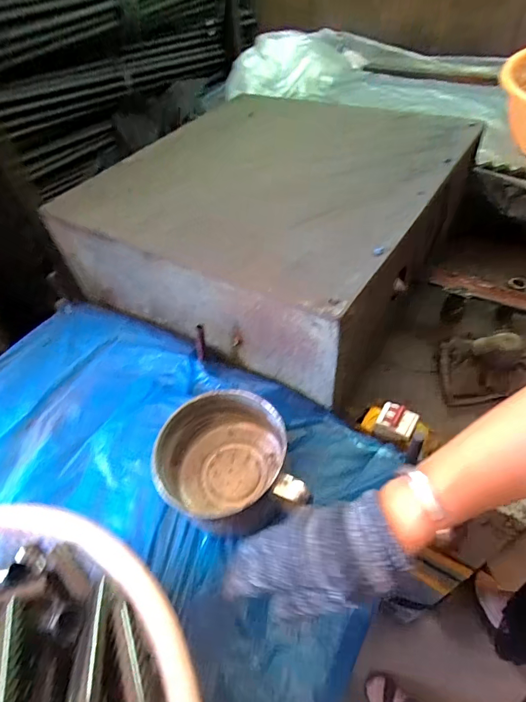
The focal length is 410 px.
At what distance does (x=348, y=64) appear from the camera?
45.43 inches

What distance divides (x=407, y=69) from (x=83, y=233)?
1021 millimetres

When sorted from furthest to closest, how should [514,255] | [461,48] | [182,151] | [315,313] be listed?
1. [461,48]
2. [514,255]
3. [182,151]
4. [315,313]

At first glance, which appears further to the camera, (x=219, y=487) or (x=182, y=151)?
(x=182, y=151)

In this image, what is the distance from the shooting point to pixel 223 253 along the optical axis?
53.5 cm

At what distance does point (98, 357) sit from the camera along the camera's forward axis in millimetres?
620

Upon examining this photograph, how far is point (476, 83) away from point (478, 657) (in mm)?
1401

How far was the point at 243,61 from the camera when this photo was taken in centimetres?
112.0

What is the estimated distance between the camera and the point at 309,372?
524mm

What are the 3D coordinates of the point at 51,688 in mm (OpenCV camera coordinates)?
(-137, 219, 263)

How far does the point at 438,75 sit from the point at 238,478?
4.093 feet

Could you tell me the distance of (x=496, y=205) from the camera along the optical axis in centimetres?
76.6

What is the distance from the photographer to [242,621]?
398 mm

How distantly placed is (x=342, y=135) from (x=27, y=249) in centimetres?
76.7

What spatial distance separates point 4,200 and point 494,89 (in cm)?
115.7

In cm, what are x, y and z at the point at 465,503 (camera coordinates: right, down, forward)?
(14.6, 11.0, 29.2)

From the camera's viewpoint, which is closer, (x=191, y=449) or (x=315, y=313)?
(x=315, y=313)

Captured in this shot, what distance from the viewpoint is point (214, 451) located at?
1.618 feet

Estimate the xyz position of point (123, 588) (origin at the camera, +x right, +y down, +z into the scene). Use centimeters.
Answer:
(-10.9, 18.6, 31.8)

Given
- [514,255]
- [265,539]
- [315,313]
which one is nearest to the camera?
[265,539]

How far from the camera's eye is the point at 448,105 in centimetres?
101.9

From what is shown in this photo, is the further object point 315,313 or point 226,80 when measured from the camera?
point 226,80

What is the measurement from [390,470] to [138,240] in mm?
438
